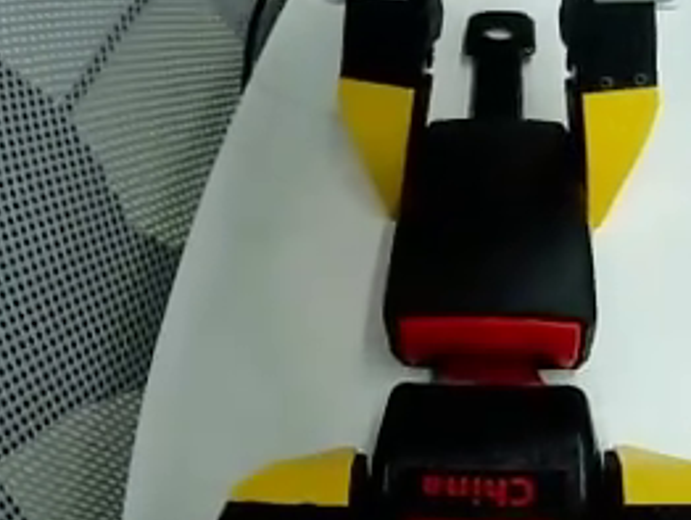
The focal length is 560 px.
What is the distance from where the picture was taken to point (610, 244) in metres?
0.15

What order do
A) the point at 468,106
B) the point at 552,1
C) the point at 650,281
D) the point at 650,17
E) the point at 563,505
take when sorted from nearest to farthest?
the point at 563,505 < the point at 650,17 < the point at 650,281 < the point at 468,106 < the point at 552,1

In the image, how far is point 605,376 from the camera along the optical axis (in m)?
0.14

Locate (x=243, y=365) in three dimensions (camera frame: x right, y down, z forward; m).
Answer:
(-0.030, 0.031, 0.161)

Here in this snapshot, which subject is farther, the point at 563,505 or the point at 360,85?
the point at 360,85

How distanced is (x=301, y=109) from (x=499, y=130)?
90mm

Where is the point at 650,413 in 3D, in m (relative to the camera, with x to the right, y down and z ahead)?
(0.077, 0.042, 0.126)

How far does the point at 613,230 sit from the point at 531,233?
0.148 ft

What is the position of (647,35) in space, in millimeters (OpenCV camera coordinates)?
(75, -57, 118)

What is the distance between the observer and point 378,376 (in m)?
0.15

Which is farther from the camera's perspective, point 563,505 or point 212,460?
point 212,460

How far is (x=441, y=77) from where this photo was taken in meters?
0.21

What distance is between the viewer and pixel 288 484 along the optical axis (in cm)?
9.7

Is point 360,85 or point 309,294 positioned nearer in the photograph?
point 360,85

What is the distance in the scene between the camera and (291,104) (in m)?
0.22

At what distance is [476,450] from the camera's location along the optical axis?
0.359ft

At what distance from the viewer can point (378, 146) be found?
15.0cm

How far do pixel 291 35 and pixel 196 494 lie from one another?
0.20m

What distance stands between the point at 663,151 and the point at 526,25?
0.263ft

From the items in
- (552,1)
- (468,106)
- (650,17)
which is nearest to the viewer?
(650,17)

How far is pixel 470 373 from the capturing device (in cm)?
13.1

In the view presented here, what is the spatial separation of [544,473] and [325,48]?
0.640ft
